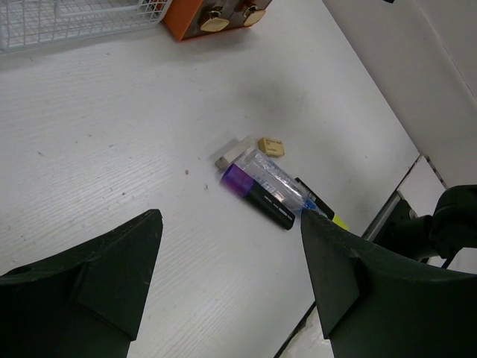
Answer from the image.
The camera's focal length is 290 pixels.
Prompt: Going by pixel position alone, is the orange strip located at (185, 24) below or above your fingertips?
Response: above

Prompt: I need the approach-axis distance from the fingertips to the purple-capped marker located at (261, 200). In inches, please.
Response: roughly 4.6 inches

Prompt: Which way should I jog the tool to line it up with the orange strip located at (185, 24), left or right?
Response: left

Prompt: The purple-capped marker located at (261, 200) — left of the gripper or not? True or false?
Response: false

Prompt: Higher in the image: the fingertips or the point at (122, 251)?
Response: the fingertips

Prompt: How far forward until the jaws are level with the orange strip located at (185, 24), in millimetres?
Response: roughly 285 millimetres

